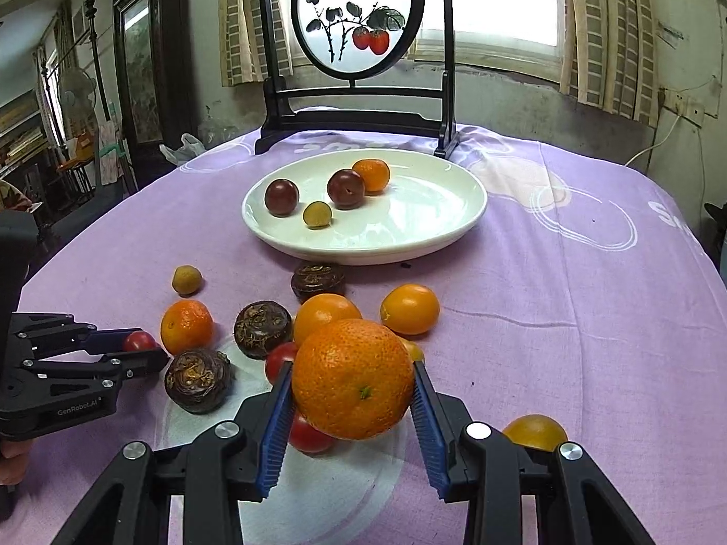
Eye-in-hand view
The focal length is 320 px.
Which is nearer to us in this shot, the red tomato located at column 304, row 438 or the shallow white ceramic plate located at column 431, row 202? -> The red tomato.
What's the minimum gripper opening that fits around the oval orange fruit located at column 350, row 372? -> 0.040 meters.
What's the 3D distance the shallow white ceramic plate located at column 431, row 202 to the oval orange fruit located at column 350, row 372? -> 0.286 meters.
